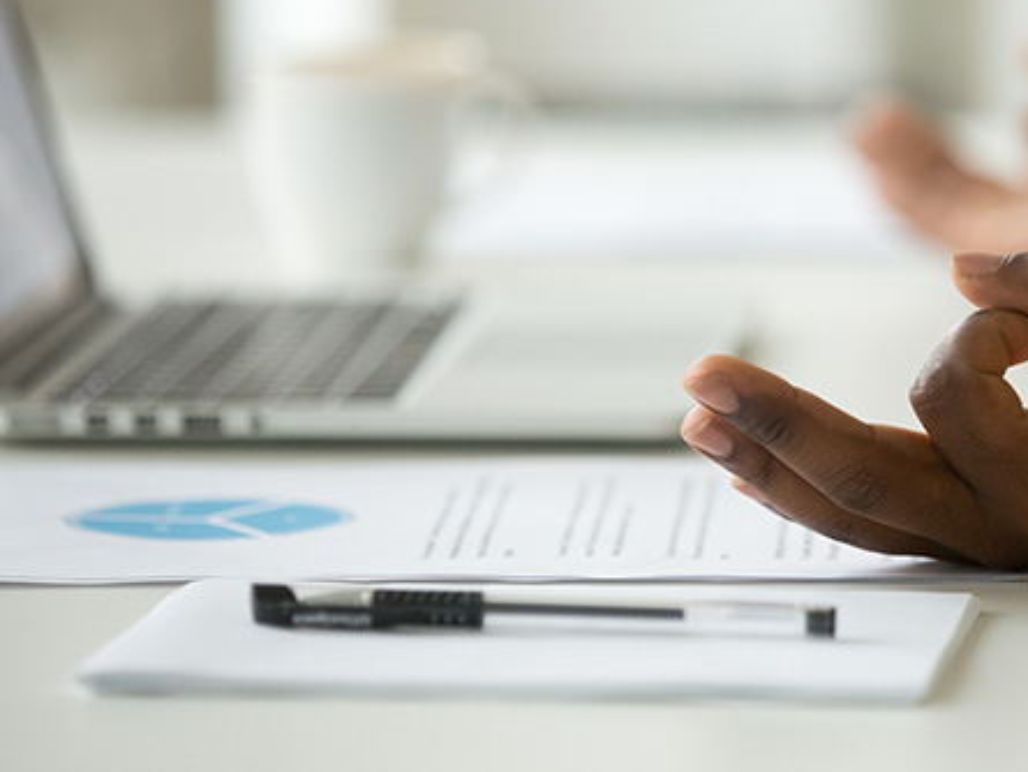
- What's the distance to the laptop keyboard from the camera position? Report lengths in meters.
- Approximately 0.95 metres.
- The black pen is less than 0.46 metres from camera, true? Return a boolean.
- False
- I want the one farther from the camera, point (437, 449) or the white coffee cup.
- I think the white coffee cup.
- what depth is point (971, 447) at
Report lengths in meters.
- 0.73 metres, roughly.
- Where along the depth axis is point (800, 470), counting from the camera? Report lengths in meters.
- Looks like 0.73 metres.
